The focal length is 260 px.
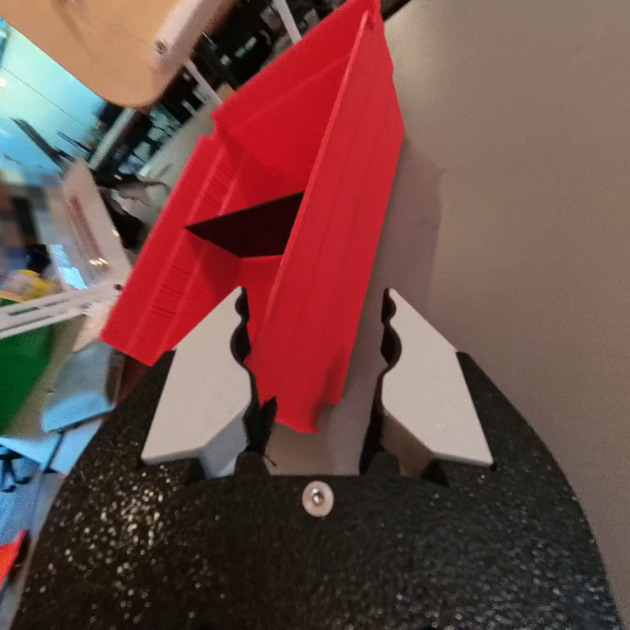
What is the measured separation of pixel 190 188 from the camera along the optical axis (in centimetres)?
27.8

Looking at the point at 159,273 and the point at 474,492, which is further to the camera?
the point at 159,273

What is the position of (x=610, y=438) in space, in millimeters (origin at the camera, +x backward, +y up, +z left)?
(-114, -54, -128)

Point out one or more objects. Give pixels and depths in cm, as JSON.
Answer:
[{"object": "red plastic bin", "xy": [306, 211], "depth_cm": 13.2}, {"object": "pale grey table", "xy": [511, 204], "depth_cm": 17.6}, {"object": "black divider panel", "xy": [252, 228], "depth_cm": 23.0}]

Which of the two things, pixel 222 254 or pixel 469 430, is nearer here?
pixel 469 430

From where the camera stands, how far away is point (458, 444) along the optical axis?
6.3 cm

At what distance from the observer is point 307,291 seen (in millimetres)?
139

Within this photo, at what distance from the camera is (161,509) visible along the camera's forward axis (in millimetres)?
48

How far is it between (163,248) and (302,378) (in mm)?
205

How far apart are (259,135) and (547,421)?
0.352m

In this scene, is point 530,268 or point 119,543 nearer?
point 119,543

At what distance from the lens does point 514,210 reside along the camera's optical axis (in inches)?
6.81

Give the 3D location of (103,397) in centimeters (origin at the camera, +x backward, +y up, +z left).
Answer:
(-28.8, -9.0, 23.0)

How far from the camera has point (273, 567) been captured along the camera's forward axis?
0.042 meters

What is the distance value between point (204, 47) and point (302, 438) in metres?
0.756

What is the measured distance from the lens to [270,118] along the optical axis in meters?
0.277

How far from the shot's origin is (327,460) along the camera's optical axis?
18.3cm

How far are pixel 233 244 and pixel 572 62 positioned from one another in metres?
0.301
